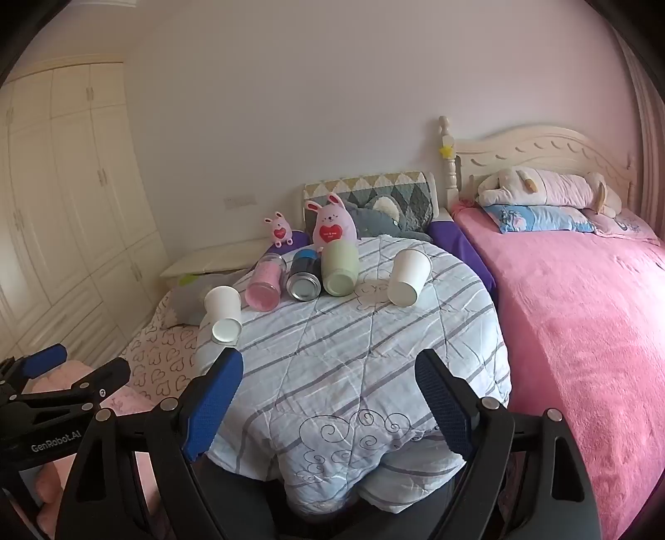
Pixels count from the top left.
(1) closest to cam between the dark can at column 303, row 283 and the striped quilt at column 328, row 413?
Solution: the striped quilt
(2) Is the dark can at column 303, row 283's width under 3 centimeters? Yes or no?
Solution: no
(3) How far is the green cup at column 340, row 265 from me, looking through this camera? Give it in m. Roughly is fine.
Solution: about 0.47 meters
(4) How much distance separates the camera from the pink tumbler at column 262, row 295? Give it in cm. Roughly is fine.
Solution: about 47 centimeters
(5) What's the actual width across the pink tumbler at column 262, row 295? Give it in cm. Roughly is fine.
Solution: about 6 centimeters
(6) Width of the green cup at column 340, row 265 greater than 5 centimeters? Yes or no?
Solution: yes
